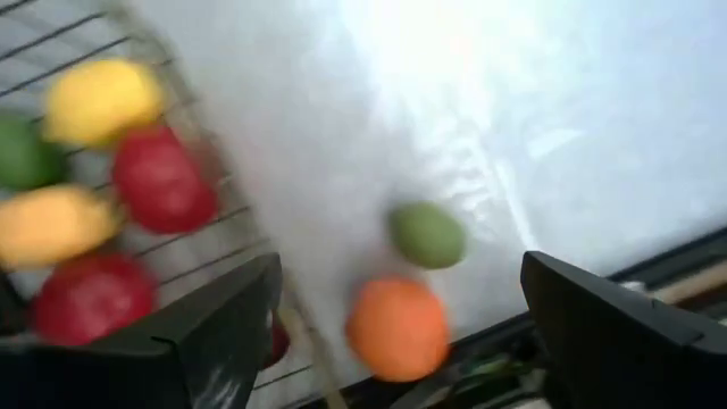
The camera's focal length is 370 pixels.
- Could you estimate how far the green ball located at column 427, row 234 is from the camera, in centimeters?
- roughly 25.0 cm
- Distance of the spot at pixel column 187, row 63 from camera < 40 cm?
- yes
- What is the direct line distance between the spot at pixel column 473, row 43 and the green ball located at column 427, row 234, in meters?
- roughly 0.137 m
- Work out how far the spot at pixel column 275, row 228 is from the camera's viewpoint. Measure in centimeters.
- roughly 27.8 cm
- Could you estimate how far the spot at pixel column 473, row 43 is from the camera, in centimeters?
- roughly 25.5 cm
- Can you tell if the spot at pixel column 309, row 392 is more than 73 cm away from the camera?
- no
